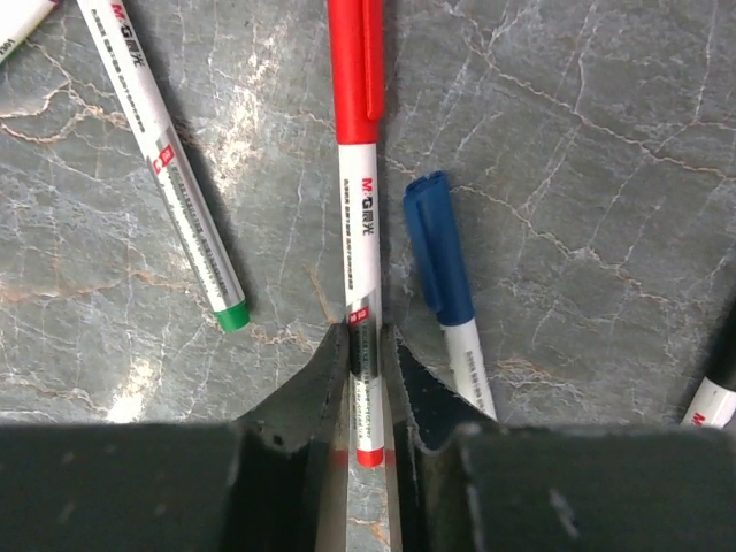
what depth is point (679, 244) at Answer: approx. 136 mm
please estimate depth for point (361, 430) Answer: approx. 151 mm
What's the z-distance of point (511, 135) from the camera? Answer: approx. 132 mm
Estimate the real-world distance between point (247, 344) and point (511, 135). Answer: approx. 100 mm
